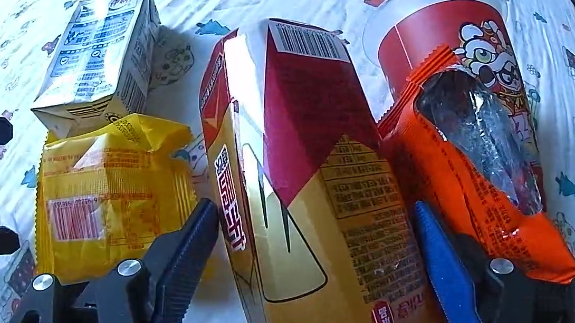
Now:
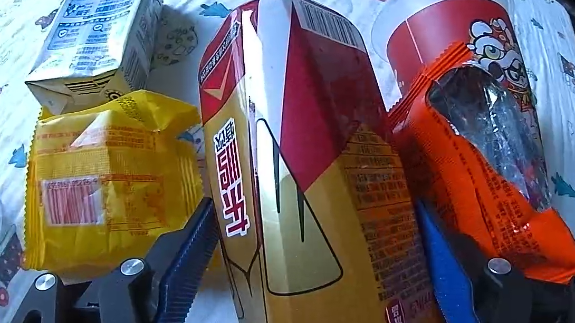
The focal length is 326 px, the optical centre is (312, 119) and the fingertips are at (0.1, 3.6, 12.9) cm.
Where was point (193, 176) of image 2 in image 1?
[188, 192]
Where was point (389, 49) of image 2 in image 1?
[381, 55]
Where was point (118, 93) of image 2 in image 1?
[117, 115]
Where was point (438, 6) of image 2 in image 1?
[427, 10]
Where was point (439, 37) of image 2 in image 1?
[429, 41]
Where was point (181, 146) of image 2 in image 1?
[176, 164]
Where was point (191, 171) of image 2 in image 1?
[185, 187]
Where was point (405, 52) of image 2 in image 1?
[395, 59]
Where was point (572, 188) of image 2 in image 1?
out of view
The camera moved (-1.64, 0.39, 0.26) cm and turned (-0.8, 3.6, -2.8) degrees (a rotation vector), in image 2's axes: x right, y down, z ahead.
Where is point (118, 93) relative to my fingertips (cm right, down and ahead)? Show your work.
Same point in image 1: (117, 115)
Lens distortion: too large to triangulate
Estimated depth: about 15.0 cm
Right of the camera: about -10.3 cm
Down from the camera: about -1.4 cm
From the fingertips = (right, down, depth) - fingertips = (-10.3, -1.4, 15.0) - (0.1, 3.6, 12.9) = (-10.4, -5.0, 2.1) cm
Would the fingertips close on that exact spot? no
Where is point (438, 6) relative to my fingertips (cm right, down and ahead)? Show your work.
Same point in image 1: (427, 10)
Lens distortion: too large to triangulate
Estimated depth: about 14.1 cm
Right of the camera: about 6.0 cm
Down from the camera: about -5.4 cm
From the fingertips = (right, down, depth) - fingertips = (6.0, -5.4, 14.1) - (0.1, 3.6, 12.9) = (5.9, -9.0, 1.2) cm
Would the fingertips close on that exact spot? no
